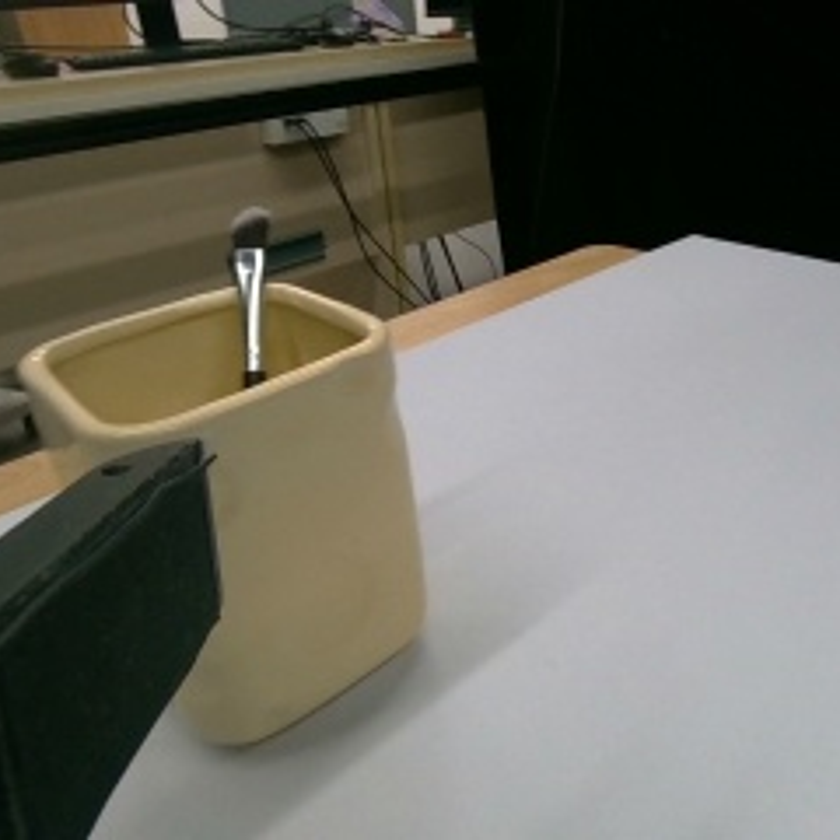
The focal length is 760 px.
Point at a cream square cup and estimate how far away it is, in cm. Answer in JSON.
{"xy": [134, 379], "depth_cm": 22.9}
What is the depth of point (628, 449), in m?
0.352
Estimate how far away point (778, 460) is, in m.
0.336
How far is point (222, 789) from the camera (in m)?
0.208
